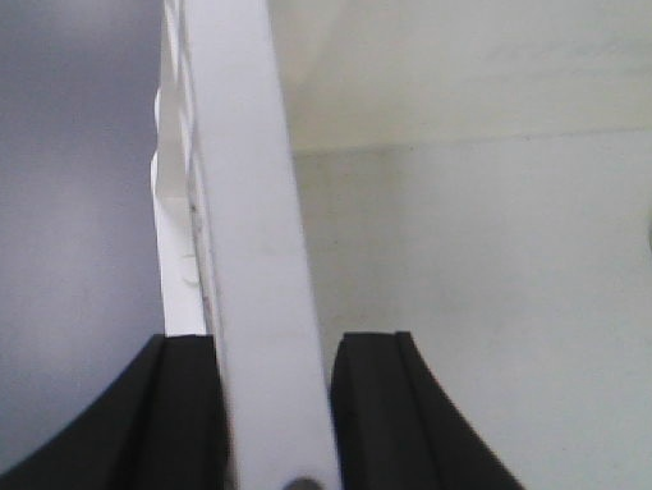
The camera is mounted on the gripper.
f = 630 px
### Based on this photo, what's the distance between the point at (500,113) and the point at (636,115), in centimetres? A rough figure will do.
9 centimetres

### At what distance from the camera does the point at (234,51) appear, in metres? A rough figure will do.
0.10 metres

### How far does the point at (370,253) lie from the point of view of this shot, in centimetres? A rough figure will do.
34 centimetres

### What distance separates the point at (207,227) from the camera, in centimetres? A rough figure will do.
9 centimetres

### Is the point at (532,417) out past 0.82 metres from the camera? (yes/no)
no

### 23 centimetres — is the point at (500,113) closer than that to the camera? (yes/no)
no

